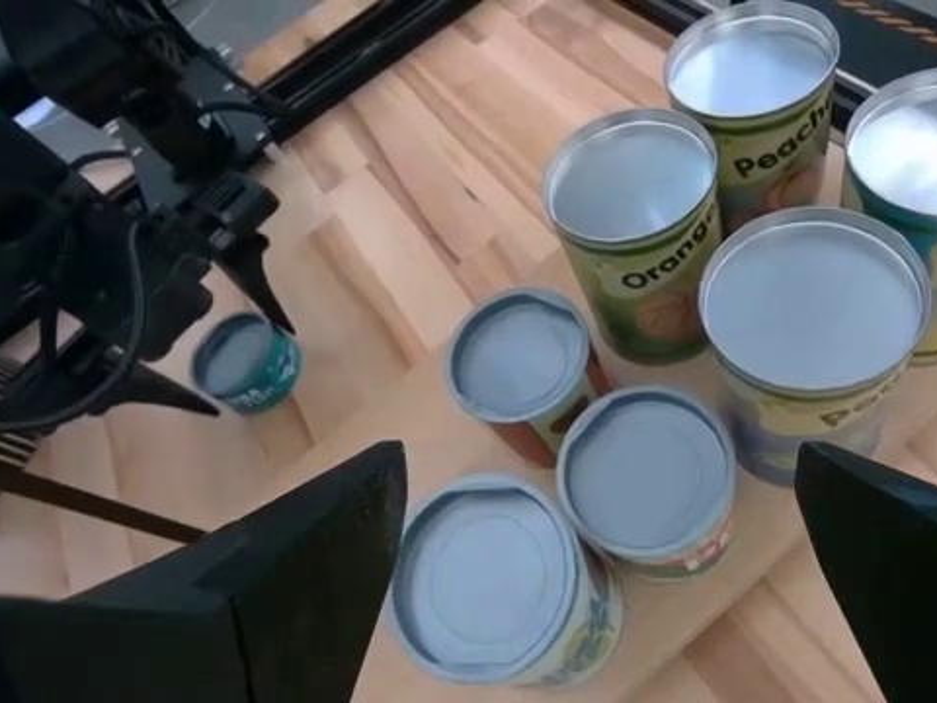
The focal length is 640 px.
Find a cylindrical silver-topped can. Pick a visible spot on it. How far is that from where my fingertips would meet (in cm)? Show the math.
Where the fingertips would meet: at (611, 463), depth ~ 10.9 cm
Cylindrical silver-topped can: at (631, 168), depth ~ 24.9 cm
Forward = object depth - fingertip depth = 24.9 - 10.9 = 14.0 cm
Right of the fingertips ~ 2.2 cm
Down from the fingertips ~ -9.2 cm
Distance = sqrt(forward**2 + right**2 + down**2) = sqrt(14.0**2 + 2.2**2 + (-9.2)**2) = 16.9 cm
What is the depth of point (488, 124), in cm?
50.8
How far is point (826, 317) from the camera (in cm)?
19.8
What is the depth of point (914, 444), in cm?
30.1
